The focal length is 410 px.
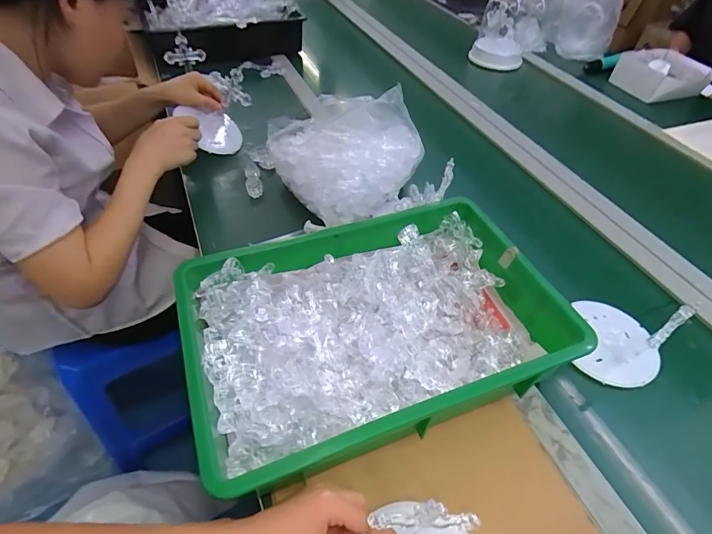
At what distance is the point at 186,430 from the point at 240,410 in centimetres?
80.1

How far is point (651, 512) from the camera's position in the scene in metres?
0.711

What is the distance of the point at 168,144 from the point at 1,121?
203 mm

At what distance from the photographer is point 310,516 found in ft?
1.051

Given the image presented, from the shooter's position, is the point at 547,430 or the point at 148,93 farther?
the point at 148,93

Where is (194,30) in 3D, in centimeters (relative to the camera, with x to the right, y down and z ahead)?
(-39.2, -57.5, 99.4)

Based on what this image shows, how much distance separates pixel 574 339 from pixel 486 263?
157 mm

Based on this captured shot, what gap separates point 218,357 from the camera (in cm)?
42.6

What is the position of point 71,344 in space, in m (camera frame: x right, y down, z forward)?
(-0.538, 0.147, 0.775)

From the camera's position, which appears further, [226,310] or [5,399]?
[5,399]

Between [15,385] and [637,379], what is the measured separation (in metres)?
1.439

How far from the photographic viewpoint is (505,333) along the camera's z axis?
0.509 m

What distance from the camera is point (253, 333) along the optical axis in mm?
464

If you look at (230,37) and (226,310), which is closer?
(226,310)

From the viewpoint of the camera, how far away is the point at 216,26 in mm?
1011

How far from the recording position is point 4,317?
26.87 inches

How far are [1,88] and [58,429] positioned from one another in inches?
35.73

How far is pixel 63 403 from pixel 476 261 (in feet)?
3.807

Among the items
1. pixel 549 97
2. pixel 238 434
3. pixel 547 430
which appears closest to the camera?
pixel 238 434

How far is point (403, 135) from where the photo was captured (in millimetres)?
649

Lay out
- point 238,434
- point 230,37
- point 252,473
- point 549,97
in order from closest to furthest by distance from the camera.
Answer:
1. point 252,473
2. point 238,434
3. point 230,37
4. point 549,97

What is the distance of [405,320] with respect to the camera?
0.507m

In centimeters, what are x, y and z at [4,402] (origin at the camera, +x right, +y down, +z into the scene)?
(-95.3, 36.9, 111.0)
